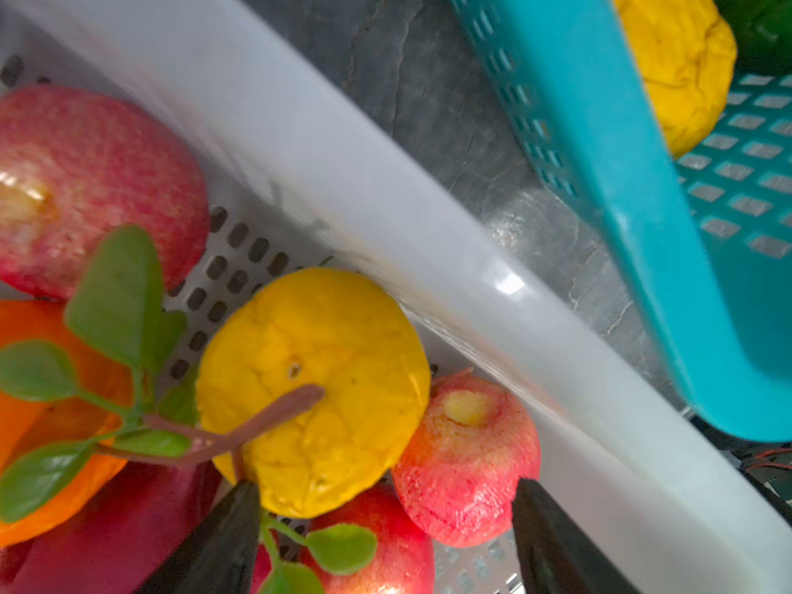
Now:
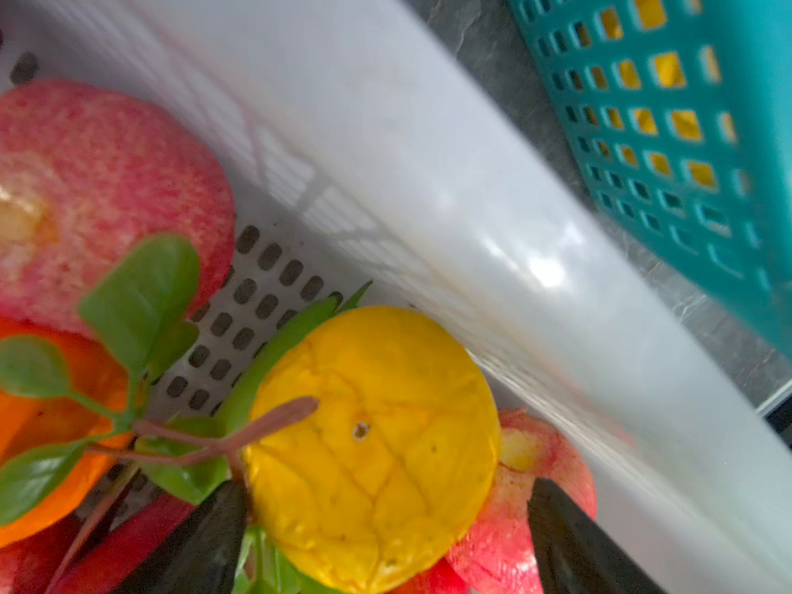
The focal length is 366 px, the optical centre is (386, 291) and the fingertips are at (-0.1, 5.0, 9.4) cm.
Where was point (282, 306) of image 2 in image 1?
[252, 281]
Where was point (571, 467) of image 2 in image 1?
[514, 421]
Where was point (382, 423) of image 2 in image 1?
[311, 363]
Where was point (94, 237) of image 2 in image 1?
[90, 211]
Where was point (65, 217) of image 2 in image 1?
[64, 197]
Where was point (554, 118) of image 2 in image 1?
[496, 100]
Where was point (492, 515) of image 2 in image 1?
[437, 462]
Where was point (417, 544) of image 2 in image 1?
[343, 466]
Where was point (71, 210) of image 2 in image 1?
[68, 190]
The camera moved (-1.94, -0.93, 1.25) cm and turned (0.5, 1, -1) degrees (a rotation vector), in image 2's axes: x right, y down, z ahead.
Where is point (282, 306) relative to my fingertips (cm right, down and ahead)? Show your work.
Match in image 1: (252, 281)
Lens distortion: small
With the camera's turn undone = (252, 281) rotated by (-0.5, -1, 1) degrees = (245, 282)
Shift in x = 245 - 282 = -37 px
Pixels from centre = 245 - 386 = -141 px
Depth = (focal length × move right - pixels from centre × move ahead) / shift = (366 × (-1.94) - (-141) × 1.25) / (-37) = (-710.04 - (-176.25)) / (-37) = -533.79 / (-37) = 14.4 cm
Right of the camera = (x - centre x) × depth / focal length = (282 - 386) × 14.4 / 366 = -4.1 cm
Down from the camera = (y - centre y) × depth / focal length = (306 - 291) × 14.4 / 366 = 0.6 cm
From the fingertips = (right, down, depth) - fingertips = (-4.1, 0.6, 14.4) - (-0.1, 5.0, 9.4) = (-4.0, -4.4, 5.0) cm
Between the fingers? no
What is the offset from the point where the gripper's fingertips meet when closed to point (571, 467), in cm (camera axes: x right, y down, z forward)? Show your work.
Match in image 1: (514, 421)
Lens distortion: small
With the camera's turn undone = (514, 421) rotated by (-0.5, -1, 1) degrees = (505, 426)
Shift in x = 505 - 571 = -66 px
Pixels from centre = 505 - 386 = 119 px
Depth = (focal length × move right - pixels from centre × move ahead) / shift = (366 × (-1.94) - 119 × 1.25) / (-66) = (-710.04 - 148.75) / (-66) = -858.79 / (-66) = 13.0 cm
Right of the camera ≈ 6.6 cm
Down from the camera ≈ 5.9 cm
From the fingertips = (right, down, depth) - fingertips = (6.6, 5.9, 13.0) - (-0.1, 5.0, 9.4) = (6.7, 0.9, 3.6) cm
Between the fingers? no
